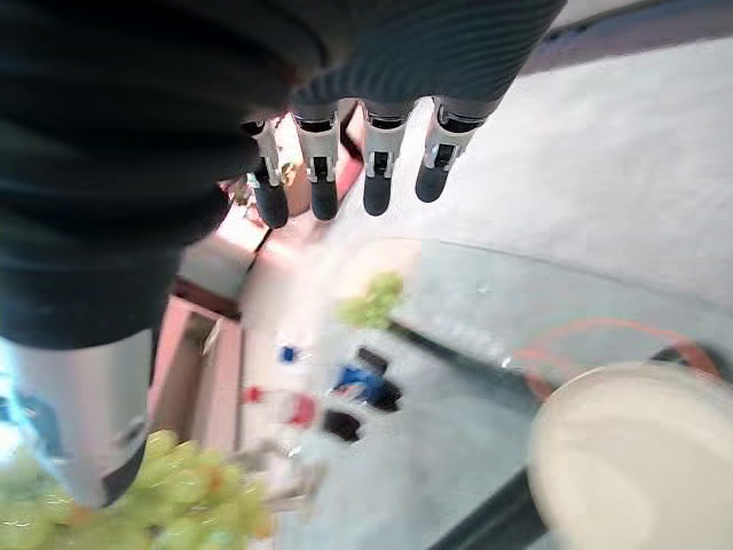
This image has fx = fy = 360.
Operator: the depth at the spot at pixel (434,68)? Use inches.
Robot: 2.9 in from the camera.
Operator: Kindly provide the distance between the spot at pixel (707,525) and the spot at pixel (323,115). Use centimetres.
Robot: It's about 38.7 cm.
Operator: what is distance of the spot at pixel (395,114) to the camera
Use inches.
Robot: Roughly 5.4 in.
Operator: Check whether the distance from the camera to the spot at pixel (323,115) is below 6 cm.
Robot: No
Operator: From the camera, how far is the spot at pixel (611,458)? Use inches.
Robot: Maybe 13.2 in.
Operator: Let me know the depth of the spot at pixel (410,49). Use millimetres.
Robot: Roughly 67 mm from the viewpoint.
